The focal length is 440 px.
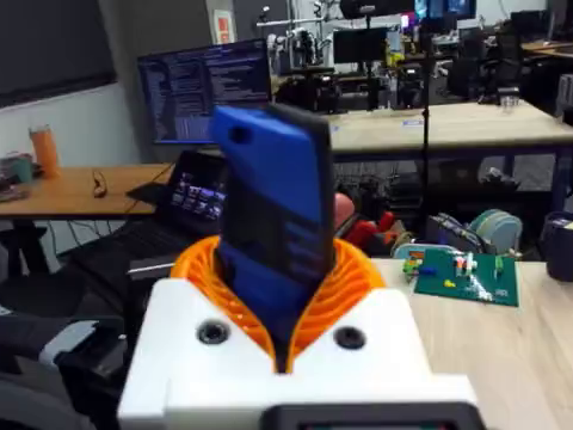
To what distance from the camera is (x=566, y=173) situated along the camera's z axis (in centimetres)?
222.6

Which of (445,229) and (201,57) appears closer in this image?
(445,229)

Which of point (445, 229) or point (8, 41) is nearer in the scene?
point (445, 229)

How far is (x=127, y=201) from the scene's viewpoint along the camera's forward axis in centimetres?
183.1

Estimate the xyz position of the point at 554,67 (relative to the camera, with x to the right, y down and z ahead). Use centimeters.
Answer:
(324.4, -179.2, 537.9)

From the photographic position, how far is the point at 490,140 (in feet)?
7.45

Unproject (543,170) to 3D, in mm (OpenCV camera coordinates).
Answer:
(2112, -370, 3661)

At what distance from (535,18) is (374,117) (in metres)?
3.99

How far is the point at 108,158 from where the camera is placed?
351.2 cm

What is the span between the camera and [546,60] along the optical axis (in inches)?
214.11

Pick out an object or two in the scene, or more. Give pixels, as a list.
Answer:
- blue shaft [276,215]

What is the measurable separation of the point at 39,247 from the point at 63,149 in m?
1.15

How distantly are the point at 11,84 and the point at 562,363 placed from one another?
120.01 inches

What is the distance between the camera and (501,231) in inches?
44.15

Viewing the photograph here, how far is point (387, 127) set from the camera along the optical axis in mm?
2838

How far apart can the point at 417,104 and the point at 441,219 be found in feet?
8.11

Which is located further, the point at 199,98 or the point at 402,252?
the point at 199,98

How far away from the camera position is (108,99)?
355.5 cm
